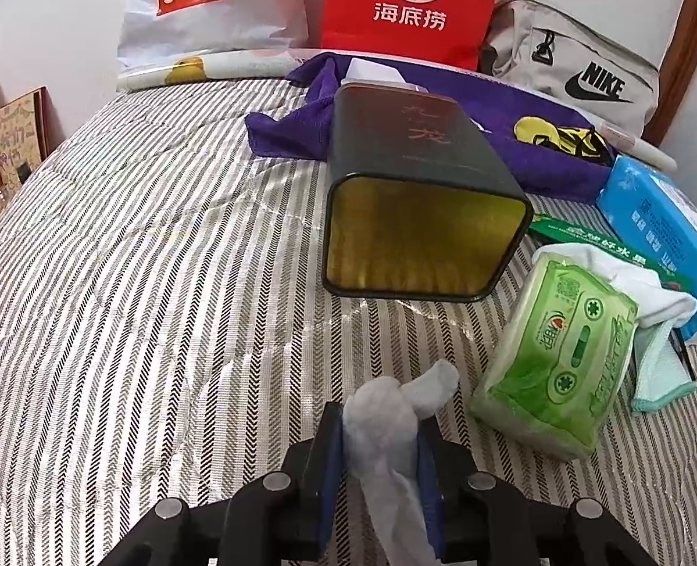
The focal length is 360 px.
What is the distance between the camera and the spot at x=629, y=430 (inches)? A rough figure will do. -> 5 inches
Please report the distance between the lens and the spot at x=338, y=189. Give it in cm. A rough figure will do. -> 12 centimetres
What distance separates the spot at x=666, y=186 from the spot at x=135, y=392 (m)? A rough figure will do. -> 0.38 metres
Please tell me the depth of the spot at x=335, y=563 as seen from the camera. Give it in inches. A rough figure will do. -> 3 inches
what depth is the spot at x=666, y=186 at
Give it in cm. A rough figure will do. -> 20 centimetres
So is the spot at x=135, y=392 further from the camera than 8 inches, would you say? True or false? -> False
